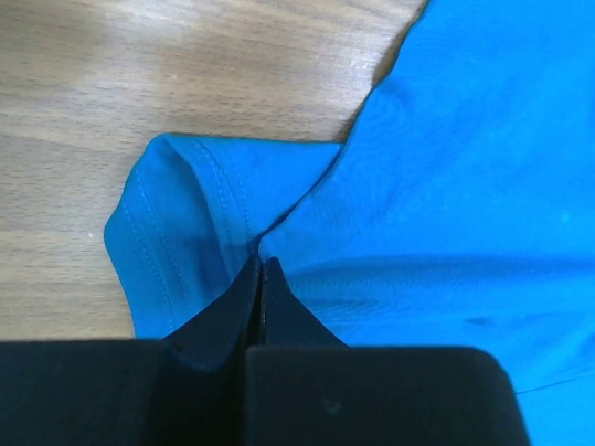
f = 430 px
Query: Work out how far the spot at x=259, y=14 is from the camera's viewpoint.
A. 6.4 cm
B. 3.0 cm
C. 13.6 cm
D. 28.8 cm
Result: C. 13.6 cm
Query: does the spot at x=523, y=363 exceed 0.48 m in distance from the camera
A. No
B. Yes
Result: A. No
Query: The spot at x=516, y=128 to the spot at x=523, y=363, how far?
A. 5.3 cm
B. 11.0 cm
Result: B. 11.0 cm
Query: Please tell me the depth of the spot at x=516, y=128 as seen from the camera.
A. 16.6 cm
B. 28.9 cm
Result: A. 16.6 cm
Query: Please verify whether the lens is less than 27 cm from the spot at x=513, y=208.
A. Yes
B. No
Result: A. Yes
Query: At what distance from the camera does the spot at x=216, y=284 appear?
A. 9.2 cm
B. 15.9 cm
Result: B. 15.9 cm
